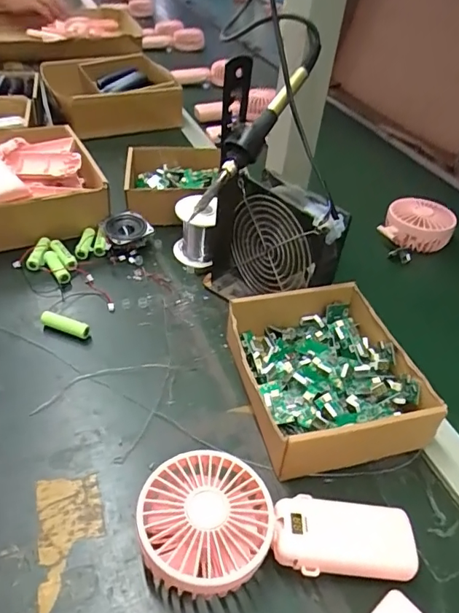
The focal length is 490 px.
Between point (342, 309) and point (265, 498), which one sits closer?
point (265, 498)

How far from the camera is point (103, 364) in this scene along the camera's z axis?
46.4cm

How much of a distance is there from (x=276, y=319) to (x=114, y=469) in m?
0.21

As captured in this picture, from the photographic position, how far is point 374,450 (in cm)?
39.1

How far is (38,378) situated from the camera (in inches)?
17.47

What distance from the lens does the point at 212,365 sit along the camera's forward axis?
47.0 centimetres

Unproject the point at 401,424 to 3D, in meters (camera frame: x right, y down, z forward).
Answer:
(0.130, 0.089, 0.372)

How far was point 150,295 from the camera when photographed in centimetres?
53.5

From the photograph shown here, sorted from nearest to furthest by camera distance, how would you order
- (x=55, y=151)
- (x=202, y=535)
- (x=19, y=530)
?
(x=202, y=535)
(x=19, y=530)
(x=55, y=151)

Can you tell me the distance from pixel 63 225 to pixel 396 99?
943 millimetres

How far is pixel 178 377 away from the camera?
17.98 inches

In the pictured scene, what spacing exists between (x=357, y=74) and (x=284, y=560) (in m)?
1.09

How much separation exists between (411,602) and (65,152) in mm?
612

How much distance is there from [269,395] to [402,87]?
3.421 ft

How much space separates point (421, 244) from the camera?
64.8 cm

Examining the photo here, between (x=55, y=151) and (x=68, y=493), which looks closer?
(x=68, y=493)

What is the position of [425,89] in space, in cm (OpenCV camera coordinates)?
(47.1, -52.2, 118.1)

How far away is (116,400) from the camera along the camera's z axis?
43.4cm

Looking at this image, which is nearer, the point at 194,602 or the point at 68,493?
the point at 194,602

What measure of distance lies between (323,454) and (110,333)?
0.24 meters

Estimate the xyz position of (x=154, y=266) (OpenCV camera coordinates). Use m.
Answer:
(-0.089, -0.047, 0.586)

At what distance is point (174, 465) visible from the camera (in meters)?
0.35

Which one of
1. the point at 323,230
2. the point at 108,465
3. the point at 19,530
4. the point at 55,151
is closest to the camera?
the point at 19,530
